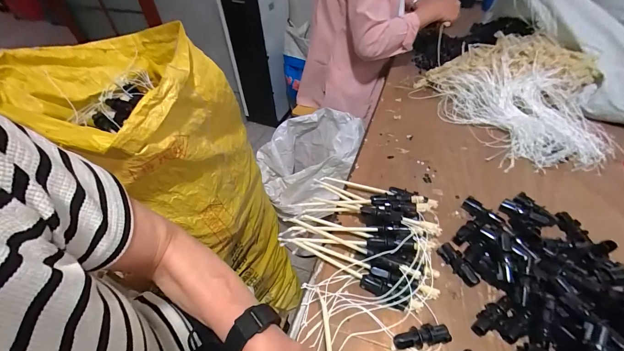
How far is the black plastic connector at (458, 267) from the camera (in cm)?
41.5
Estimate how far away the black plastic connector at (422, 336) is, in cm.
35.4
